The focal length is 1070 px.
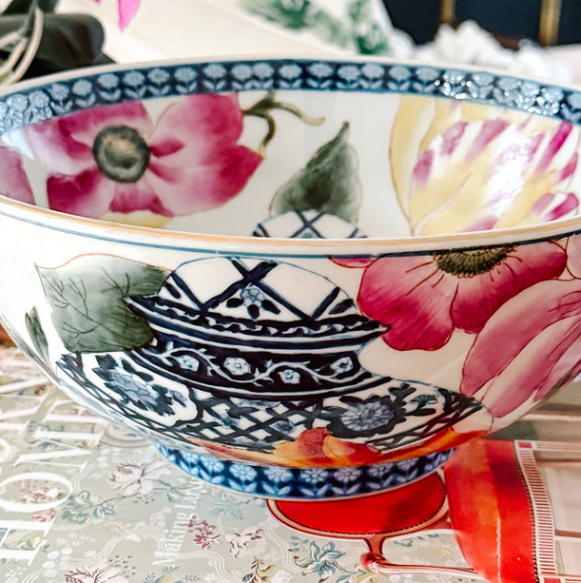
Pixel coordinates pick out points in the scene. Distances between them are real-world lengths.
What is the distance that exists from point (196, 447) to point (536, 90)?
22 centimetres

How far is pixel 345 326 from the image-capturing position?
26 cm

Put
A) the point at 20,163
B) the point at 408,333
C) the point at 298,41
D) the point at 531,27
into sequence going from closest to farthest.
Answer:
the point at 408,333, the point at 20,163, the point at 298,41, the point at 531,27

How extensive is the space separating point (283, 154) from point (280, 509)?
183mm

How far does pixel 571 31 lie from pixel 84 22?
2876mm

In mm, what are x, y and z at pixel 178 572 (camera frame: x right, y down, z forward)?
(-32, 79, 309)

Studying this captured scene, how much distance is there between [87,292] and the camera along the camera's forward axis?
0.27 m

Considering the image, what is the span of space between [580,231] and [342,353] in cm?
7

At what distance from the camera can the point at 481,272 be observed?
0.86 ft

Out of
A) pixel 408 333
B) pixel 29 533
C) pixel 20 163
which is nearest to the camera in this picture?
pixel 408 333

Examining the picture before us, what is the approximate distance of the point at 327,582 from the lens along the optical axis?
306 millimetres

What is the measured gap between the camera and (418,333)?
268mm

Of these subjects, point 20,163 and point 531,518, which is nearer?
point 531,518

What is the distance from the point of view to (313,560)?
1.04ft

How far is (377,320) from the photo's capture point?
0.26 meters

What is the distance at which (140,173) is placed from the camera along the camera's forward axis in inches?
18.2

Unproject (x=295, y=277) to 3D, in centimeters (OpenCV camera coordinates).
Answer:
(0, 0, 26)

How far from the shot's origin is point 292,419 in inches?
11.1

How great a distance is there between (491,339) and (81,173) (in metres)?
0.23

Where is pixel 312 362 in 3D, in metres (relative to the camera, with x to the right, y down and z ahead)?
(0.01, 0.02, 0.27)

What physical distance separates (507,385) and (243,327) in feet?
0.26

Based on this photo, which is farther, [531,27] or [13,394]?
[531,27]
